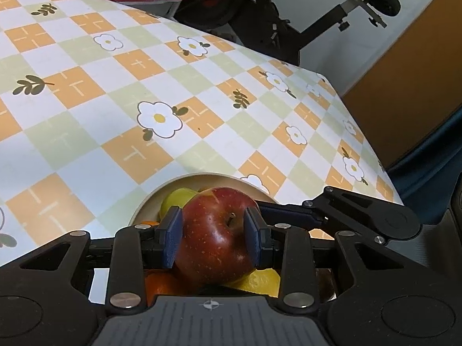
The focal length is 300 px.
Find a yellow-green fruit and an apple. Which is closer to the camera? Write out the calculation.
Yellow-green fruit: pixel (174, 197), depth ≈ 23.2 cm
Apple: pixel (212, 255), depth ≈ 14.8 cm
Comparison: 14.8 < 23.2
Answer: apple
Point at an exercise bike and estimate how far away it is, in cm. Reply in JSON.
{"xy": [216, 0], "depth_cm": 135.1}
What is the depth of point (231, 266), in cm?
14.8
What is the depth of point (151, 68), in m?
0.393
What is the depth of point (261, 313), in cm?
5.6
